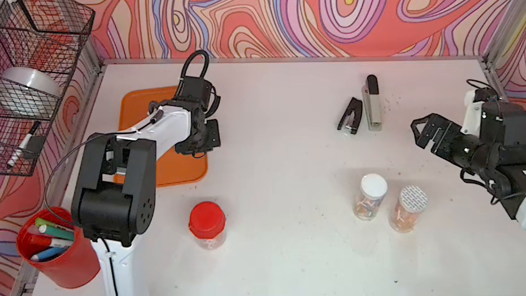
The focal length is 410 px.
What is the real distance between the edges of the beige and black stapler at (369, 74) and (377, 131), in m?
0.154
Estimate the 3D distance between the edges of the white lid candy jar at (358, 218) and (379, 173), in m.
0.122
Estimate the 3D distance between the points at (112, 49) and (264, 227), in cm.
70.7
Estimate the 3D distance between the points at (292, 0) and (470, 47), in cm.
57.7
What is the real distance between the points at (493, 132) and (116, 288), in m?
0.601
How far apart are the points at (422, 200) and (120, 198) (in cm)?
57.3
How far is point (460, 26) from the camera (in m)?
1.183
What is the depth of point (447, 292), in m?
0.832
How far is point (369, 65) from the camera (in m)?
1.214
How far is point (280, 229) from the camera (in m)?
0.906
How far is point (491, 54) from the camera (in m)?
1.237
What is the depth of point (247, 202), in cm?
100.7
